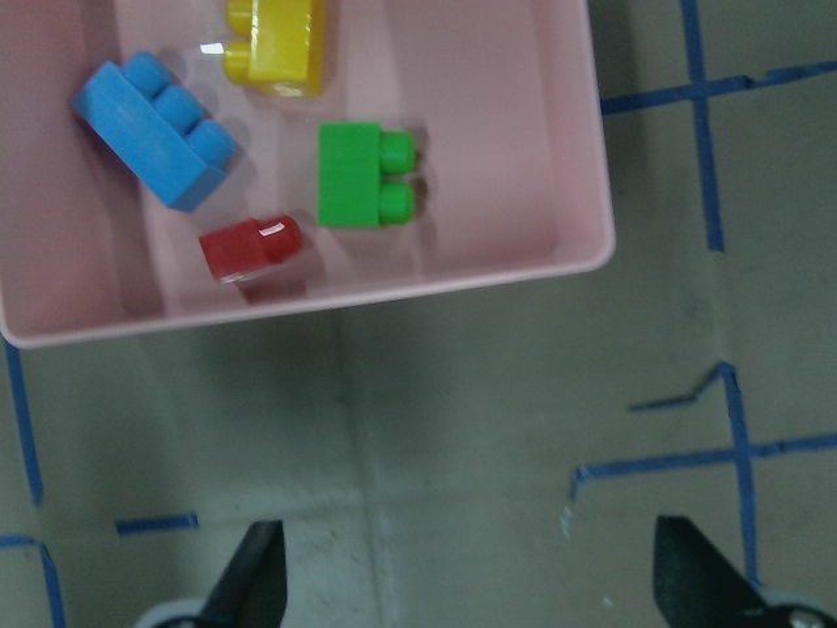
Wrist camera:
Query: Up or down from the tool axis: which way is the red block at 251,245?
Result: up
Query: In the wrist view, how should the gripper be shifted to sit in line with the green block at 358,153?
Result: 2.0in left, 5.4in up
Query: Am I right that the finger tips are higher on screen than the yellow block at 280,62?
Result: no
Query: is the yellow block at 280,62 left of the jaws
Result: yes
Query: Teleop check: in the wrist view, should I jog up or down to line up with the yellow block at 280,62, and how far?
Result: 7.6in up
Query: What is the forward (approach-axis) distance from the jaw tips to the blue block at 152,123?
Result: 9.1in
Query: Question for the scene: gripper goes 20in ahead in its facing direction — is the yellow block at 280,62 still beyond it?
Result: no
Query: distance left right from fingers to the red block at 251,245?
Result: 4.7in left
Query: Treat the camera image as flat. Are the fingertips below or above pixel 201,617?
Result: above
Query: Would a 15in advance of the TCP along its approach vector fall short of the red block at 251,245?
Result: no
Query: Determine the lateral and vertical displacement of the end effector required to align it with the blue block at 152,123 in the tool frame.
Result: 7.1in left, 6.2in up
